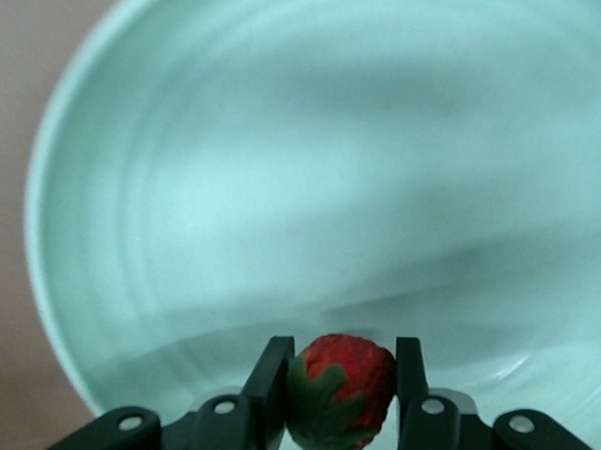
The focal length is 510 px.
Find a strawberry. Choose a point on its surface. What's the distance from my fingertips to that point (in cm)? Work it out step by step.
Where the fingertips would meet: at (342, 367), depth ~ 16.4 cm
Strawberry: at (339, 391), depth ~ 12.7 cm
Ahead = object depth - fingertip depth = 12.7 - 16.4 = -3.7 cm
Right of the fingertips ~ 0.2 cm
Down from the fingertips ~ -0.8 cm
Straight-line distance = sqrt(ahead**2 + right**2 + down**2) = sqrt((-3.7)**2 + 0.2**2 + (-0.8)**2) = 3.8 cm
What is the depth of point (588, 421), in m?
0.163
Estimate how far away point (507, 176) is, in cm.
14.6
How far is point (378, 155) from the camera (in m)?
0.145
